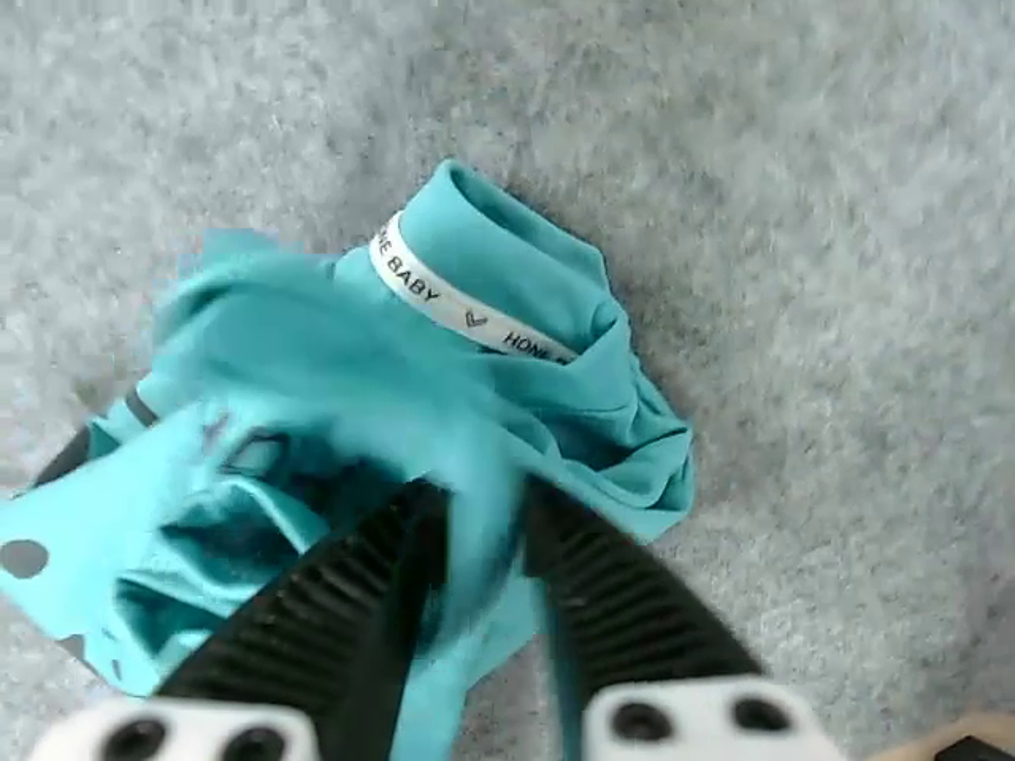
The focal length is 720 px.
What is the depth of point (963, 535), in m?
0.20
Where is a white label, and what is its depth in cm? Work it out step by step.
Position in the image: (478, 309)
Edge pixels: (377, 234), (525, 356)
Size in pixels = sqrt((525 - 377)**2 + (356 - 234)**2) = 192 px
Actual size ~ 4.2 cm
Depth = focal length * actual size / size in pixels = 720 * 4.2 / 192 = 15.8 cm
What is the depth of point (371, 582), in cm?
9.9
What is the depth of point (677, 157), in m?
0.18
